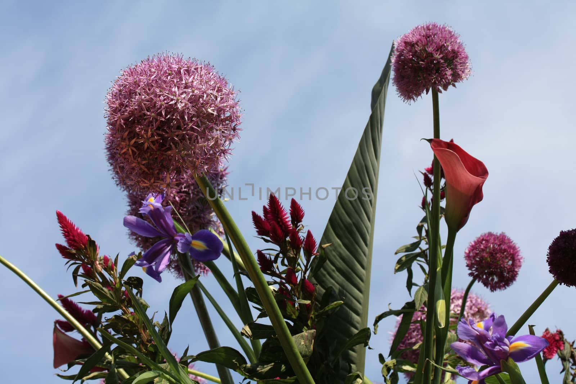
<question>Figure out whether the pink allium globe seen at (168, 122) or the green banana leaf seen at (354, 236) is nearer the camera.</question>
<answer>pink allium globe</answer>
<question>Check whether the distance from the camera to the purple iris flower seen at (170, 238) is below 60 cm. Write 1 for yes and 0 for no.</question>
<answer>0</answer>
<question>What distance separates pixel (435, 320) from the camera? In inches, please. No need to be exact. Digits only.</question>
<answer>34</answer>
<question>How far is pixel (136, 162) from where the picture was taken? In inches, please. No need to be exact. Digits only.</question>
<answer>31</answer>
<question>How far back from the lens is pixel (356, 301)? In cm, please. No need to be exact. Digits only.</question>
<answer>96</answer>
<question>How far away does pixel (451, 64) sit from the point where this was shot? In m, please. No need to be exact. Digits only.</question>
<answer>1.07</answer>
